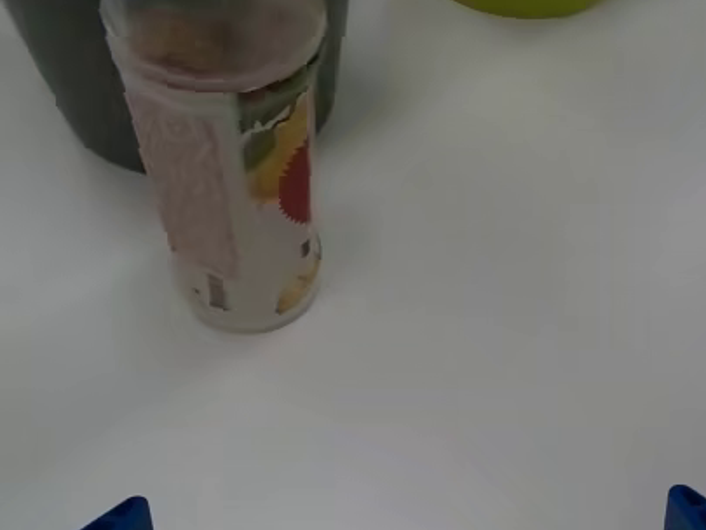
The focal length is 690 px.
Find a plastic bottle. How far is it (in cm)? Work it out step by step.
Position in the image: (220, 74)
Edges: (116, 68), (324, 8)
Span in the image = √((324 - 116)² + (68 - 8)²) = 216 px
Actual span ≈ 6.6 cm
Depth = focal length × actual span / span in the image = 690 × 6.6 / 216 = 21.1 cm
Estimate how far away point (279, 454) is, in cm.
29.5
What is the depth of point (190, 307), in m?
0.324
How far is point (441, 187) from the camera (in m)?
0.381
